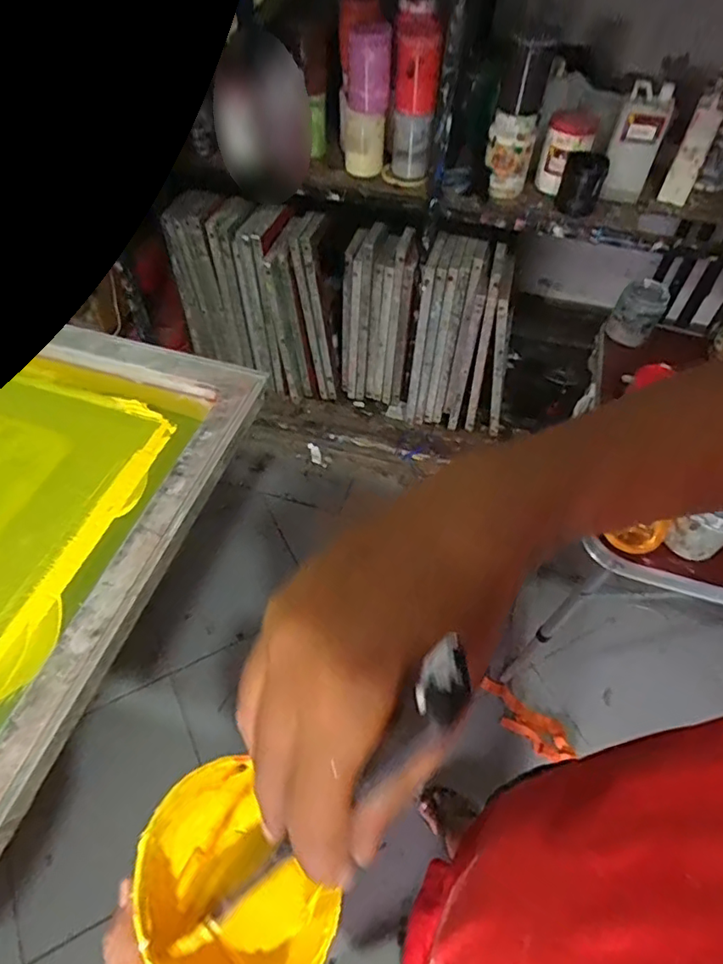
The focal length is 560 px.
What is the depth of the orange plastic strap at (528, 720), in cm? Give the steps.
Opposite edges: (480, 687), (575, 752)
True span ≈ 27.5 cm
Span in pixels = sqrt((575 - 480)^2 + (752 - 687)^2) = 115 px
Distance from the camera = focal length * true span / span in pixels = 560 * 27.5 / 115 = 133.9 cm
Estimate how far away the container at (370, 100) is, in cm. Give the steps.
Opposite edges: (372, 23), (361, 178)
True span ≈ 33.3 cm
Span in pixels = sqrt((372 - 361)^2 + (178 - 23)^2) = 155 px
Distance from the camera = focal length * true span / span in pixels = 560 * 33.3 / 155 = 120.3 cm
